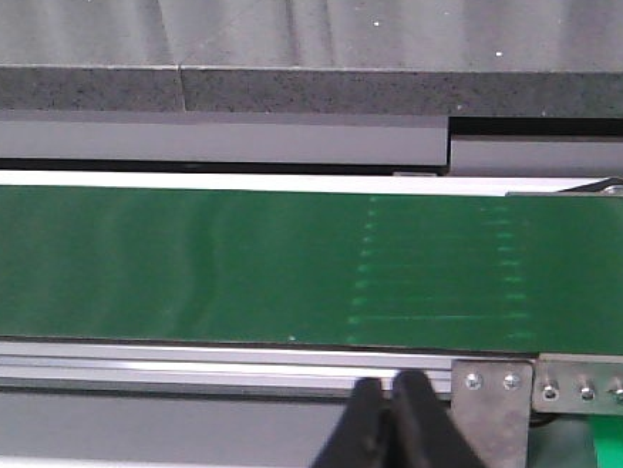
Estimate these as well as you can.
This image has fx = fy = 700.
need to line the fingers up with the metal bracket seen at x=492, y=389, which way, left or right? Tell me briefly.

Confirmed: right.

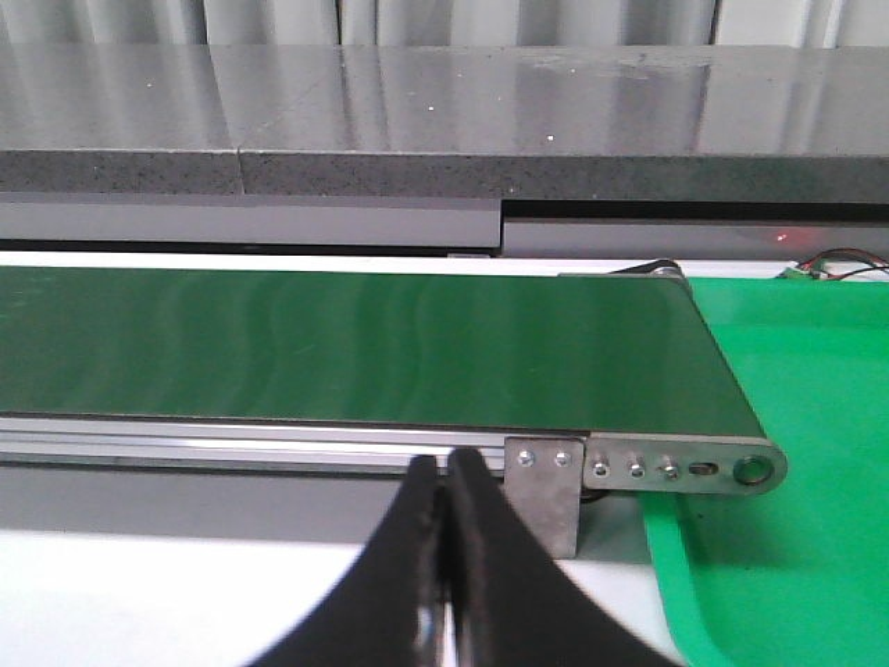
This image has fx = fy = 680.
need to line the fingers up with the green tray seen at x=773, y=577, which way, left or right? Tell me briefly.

Confirmed: right.

